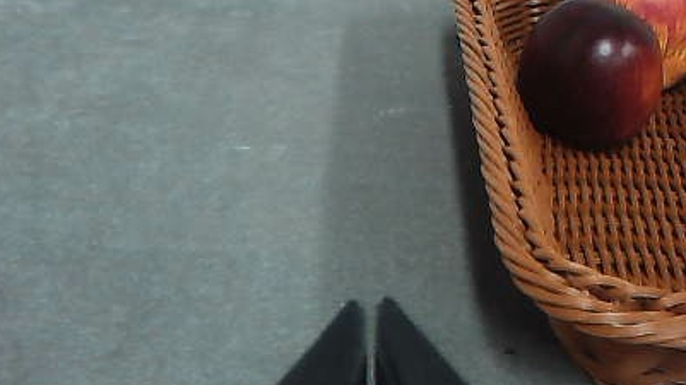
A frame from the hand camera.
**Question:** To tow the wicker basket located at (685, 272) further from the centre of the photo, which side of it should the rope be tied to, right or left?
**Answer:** right

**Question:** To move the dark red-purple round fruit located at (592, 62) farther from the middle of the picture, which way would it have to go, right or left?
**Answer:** right

